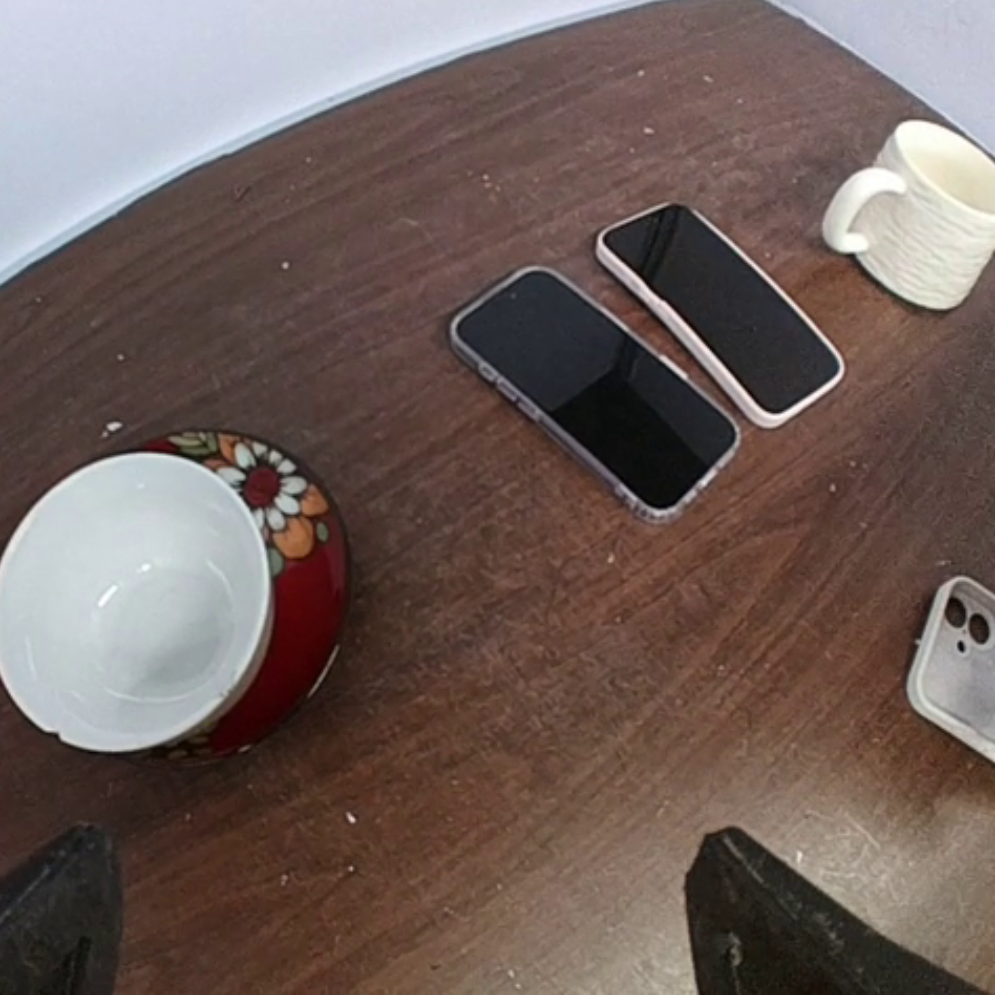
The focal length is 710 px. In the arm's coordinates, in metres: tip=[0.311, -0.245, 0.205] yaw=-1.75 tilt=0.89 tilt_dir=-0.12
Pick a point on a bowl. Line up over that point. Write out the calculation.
Bowl: pixel (131, 605)
Spot straight below the gripper: (443, 855)
Gap right in the picture ~ -0.131 m
Gap up in the picture ~ 0.099 m
Picture right, in the arm's axes = (cos(yaw), sin(yaw)) = (cos(-1.75), sin(-1.75)) = (-0.178, -0.984)
Picture up, in the arm's axes = (-sin(yaw), cos(yaw)) = (0.984, -0.178)
Move = gap right * picture right + gap up * picture up = -0.131 * (-0.178, -0.984) + 0.099 * (0.984, -0.178) = (0.121, 0.111) m
Goal = tip + move = (0.311, -0.245) + (0.121, 0.111) = (0.432, -0.134) m
Distance to move = sqrt(0.121**2 + 0.111**2) = 0.164 m
Lined up already (within 0.02 m)? 0.164 >= 0.02, so no
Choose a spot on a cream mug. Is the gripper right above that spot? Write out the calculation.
Cream mug: pixel (922, 217)
Spot straight below the gripper: (443, 855)
Gap right in the picture ~ 0.296 m
Gap up in the picture ~ 0.301 m
Picture right, in the arm's axes = (cos(yaw), sin(yaw)) = (cos(-1.75), sin(-1.75)) = (-0.178, -0.984)
Picture up, in the arm's axes = (-sin(yaw), cos(yaw)) = (0.984, -0.178)
Move = gap right * picture right + gap up * picture up = 0.296 * (-0.178, -0.984) + 0.301 * (0.984, -0.178) = (0.243, -0.345) m
Goal = tip + move = (0.311, -0.245) + (0.243, -0.345) = (0.554, -0.590) m
Distance to move = sqrt(0.243**2 + (-0.345)**2) = 0.422 m
Lined up (within 0.02 m)? 0.422 >= 0.02, so no
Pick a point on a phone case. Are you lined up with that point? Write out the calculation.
Phone case: pixel (769, 418)
Spot straight below the gripper: (443, 855)
Gap right in the picture ~ 0.173 m
Gap up in the picture ~ 0.196 m
Picture right, in the arm's axes = (cos(yaw), sin(yaw)) = (cos(-1.75), sin(-1.75)) = (-0.178, -0.984)
Picture up, in the arm's axes = (-sin(yaw), cos(yaw)) = (0.984, -0.178)
Move = gap right * picture right + gap up * picture up = 0.173 * (-0.178, -0.984) + 0.196 * (0.984, -0.178) = (0.162, -0.205) m
Goal = tip + move = (0.311, -0.245) + (0.162, -0.205) = (0.473, -0.450) m
Distance to move = sqrt(0.162**2 + (-0.205)**2) = 0.261 m
Lined up (within 0.02 m)? 0.261 >= 0.02, so no
